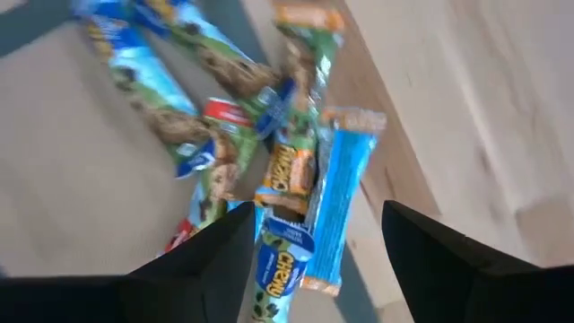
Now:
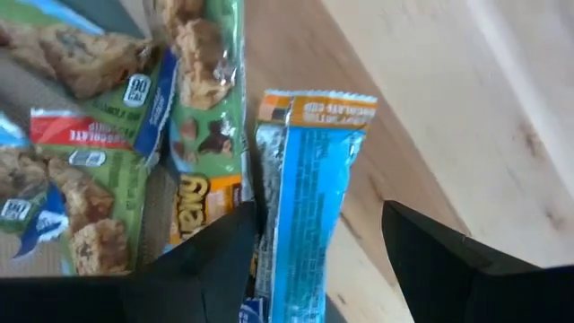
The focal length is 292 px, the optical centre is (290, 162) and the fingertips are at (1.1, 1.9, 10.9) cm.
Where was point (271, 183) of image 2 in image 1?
[324, 159]
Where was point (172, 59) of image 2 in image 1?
[291, 83]
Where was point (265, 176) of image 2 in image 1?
[321, 155]
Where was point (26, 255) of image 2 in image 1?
[183, 176]
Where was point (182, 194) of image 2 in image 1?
[279, 155]
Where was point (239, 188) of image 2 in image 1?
[310, 158]
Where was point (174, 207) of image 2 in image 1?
[271, 163]
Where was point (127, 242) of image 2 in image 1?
[238, 180]
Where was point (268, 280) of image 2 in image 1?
[314, 214]
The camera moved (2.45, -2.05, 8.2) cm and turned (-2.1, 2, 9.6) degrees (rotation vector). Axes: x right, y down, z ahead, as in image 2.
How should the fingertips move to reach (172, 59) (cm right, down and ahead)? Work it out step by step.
In image 1: (291, 83)
Lens distortion: small
Corrected for the turn = (291, 83) rotated by (2.1, -2, -9.6) degrees = (267, 73)
Disparity in x = 267 - 172 = 95 px
Pixels from centre = 267 - 290 = -23 px
Depth = (focal length × move right - pixels from centre × move ahead) / disparity = (292 × 2.45 - (-23) × 8.2) / 95 = (715.4 - (-188.6)) / 95 = 904 / 95 = 9.5 cm
Right of the camera = (x - centre x) × depth / focal length = (172 - 290) × 9.5 / 292 = -3.8 cm
Down from the camera = (y - centre y) × depth / focal length = (59 - 162) × 9.5 / 292 = -3.4 cm
Offset = (right, down, depth) - fingertips = (-3.8, -3.4, 9.5) - (1.1, 1.9, 10.9) = (-4.9, -5.3, -1.4) cm
Between the fingers? no
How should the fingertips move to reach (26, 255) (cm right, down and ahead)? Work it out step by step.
In image 1: (183, 176)
Lens distortion: small
Corrected for the turn = (183, 176) rotated by (2.1, -2, -9.6) degrees = (175, 184)
Disparity in x = 175 - 26 = 149 px
Pixels from centre = 175 - 290 = -115 px
Depth = (focal length × move right - pixels from centre × move ahead) / disparity = (292 × 2.45 - (-115) × 8.2) / 149 = (715.4 - (-943)) / 149 = 1658.4 / 149 = 11.1 cm
Right of the camera = (x - centre x) × depth / focal length = (26 - 290) × 11.1 / 292 = -10.0 cm
Down from the camera = (y - centre y) × depth / focal length = (255 - 162) × 11.1 / 292 = 3.5 cm
Offset = (right, down, depth) - fingertips = (-10.0, 3.5, 11.1) - (1.1, 1.9, 10.9) = (-11.1, 1.6, 0.2) cm
Between the fingers? no
